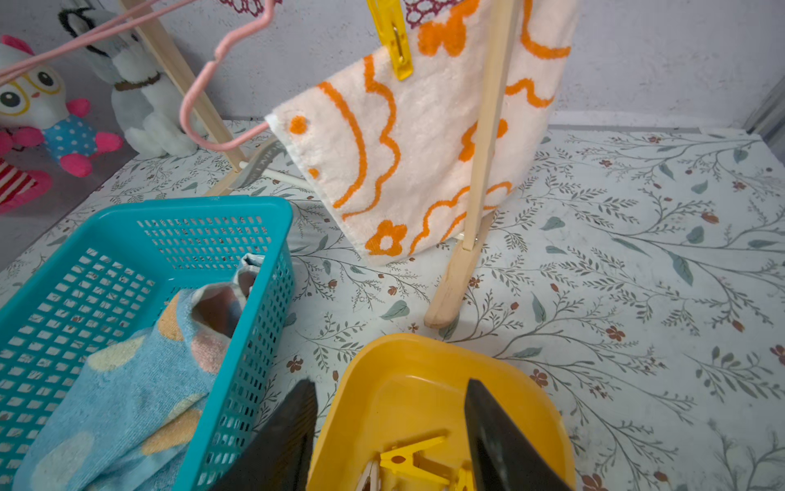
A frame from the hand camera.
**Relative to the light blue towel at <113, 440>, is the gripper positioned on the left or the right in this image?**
right

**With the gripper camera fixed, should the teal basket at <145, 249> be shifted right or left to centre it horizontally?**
right

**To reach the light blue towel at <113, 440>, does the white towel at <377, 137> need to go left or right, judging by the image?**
left

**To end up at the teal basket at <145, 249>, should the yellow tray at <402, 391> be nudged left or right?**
left

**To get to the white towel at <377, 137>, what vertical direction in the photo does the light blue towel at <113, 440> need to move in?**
up

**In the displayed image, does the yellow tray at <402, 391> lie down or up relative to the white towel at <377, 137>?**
down

